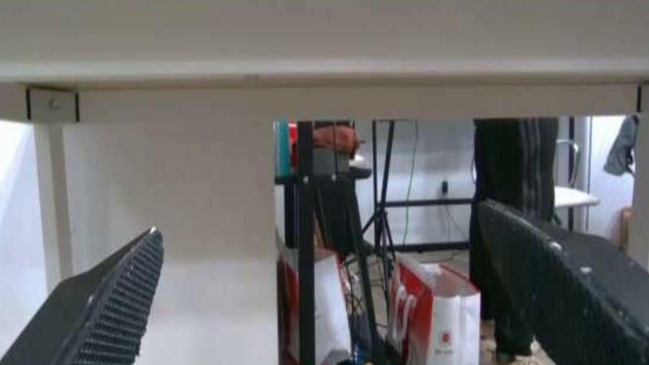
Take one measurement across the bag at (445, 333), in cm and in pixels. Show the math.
Actual size: about 30.1 cm
Endpoints: (388, 332), (479, 335)
Size in pixels = sqrt((479 - 388)^2 + (335 - 332)^2) = 91 px
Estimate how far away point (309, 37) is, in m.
0.27
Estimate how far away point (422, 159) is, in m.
3.01
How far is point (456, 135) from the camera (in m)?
3.01
